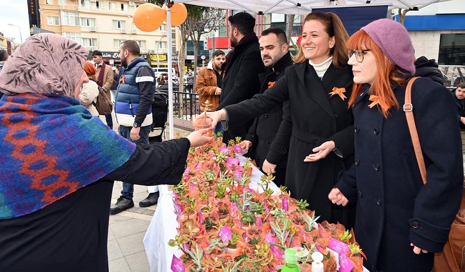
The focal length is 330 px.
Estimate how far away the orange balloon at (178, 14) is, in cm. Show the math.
Edges: (178, 3), (178, 25)
Actual size ≈ 38.0 cm
Size in the image = 25 - 3 = 22 px
Distance = focal length * actual size / size in the image = 330 * 38.0 / 22 = 570.0 cm
